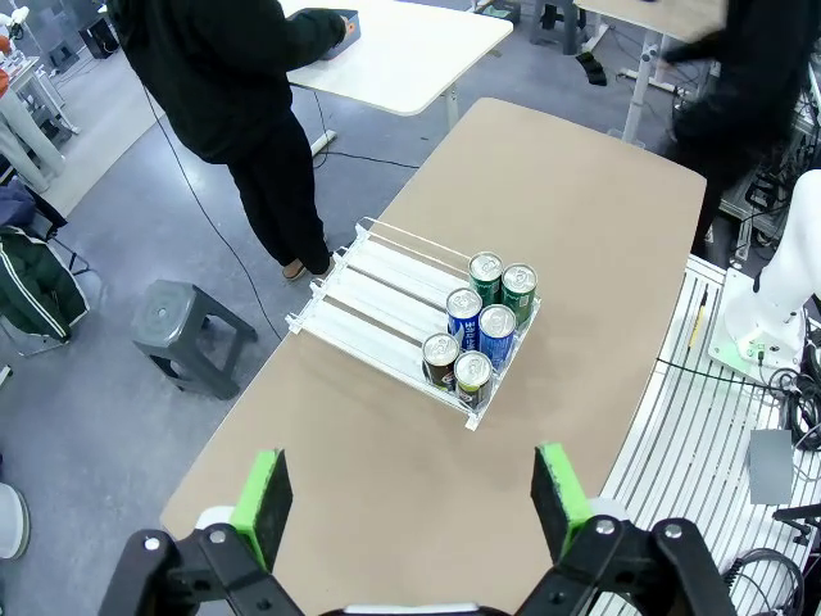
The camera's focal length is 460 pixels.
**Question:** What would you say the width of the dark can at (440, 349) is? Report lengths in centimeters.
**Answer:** I'd say 4.5 cm.

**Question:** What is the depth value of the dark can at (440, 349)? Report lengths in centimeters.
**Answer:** I'd estimate 63.7 cm.

